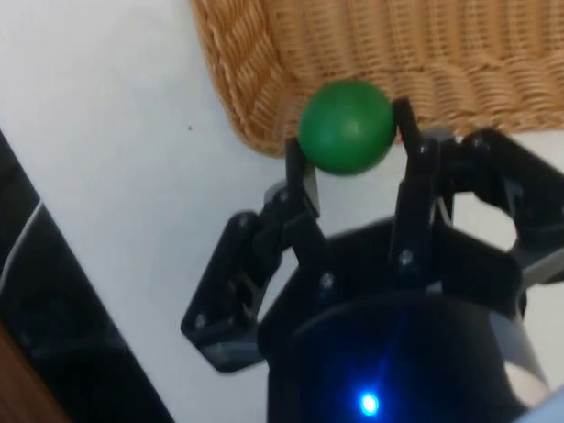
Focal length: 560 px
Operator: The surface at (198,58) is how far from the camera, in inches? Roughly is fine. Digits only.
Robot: 17
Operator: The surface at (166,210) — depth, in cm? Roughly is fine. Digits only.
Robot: 50
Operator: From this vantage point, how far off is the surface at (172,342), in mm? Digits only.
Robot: 598
